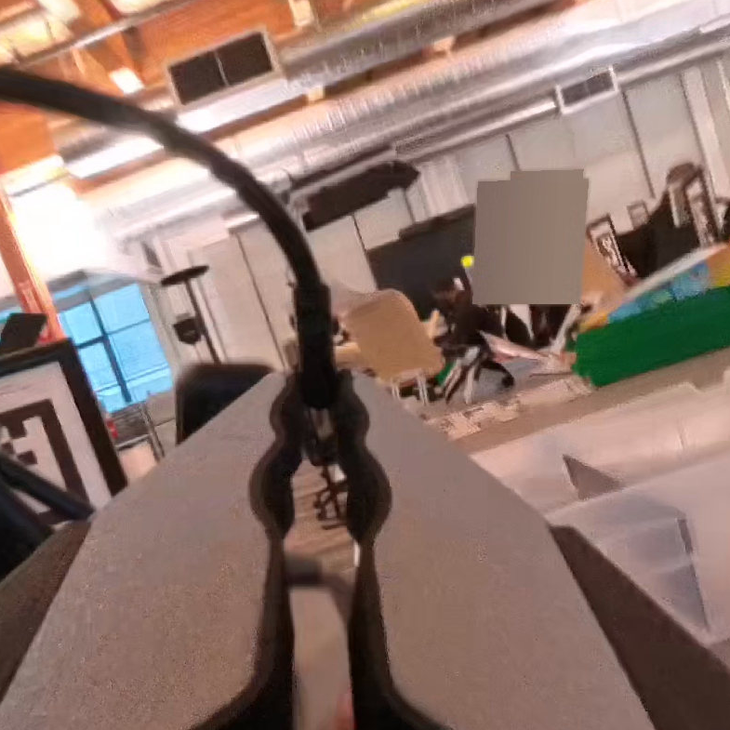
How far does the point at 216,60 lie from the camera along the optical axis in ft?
15.31

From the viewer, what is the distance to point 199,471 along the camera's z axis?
0.333 feet

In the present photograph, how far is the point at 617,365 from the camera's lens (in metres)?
1.34

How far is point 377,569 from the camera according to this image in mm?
85

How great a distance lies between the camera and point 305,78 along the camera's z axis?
4.98 m

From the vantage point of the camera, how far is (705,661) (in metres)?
0.08
